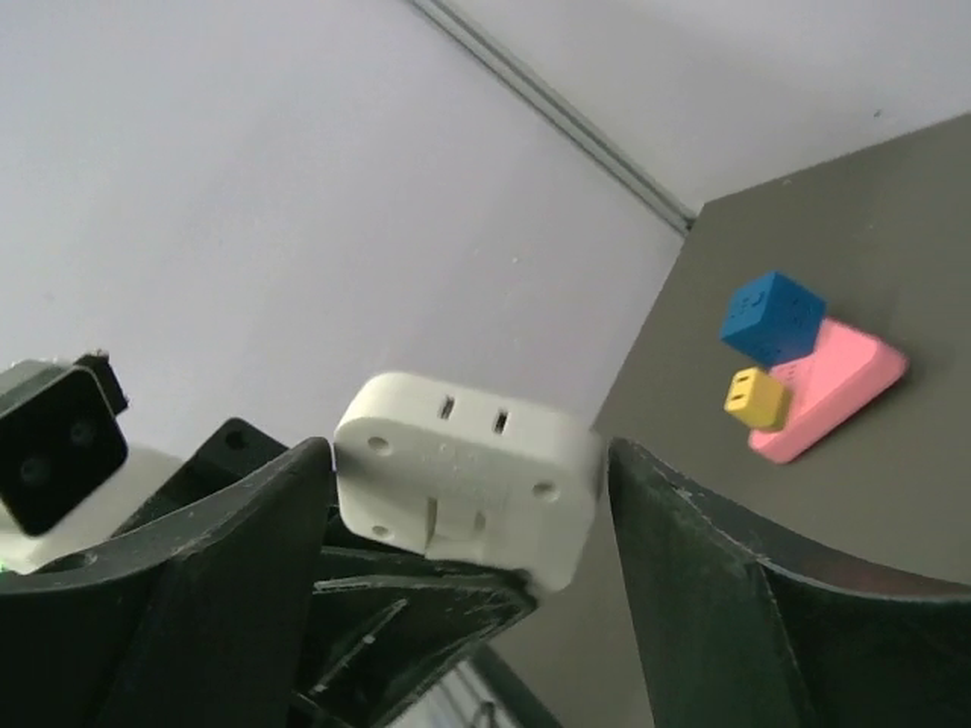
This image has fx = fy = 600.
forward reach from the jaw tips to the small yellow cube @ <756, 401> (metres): 0.22
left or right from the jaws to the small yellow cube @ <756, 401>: right
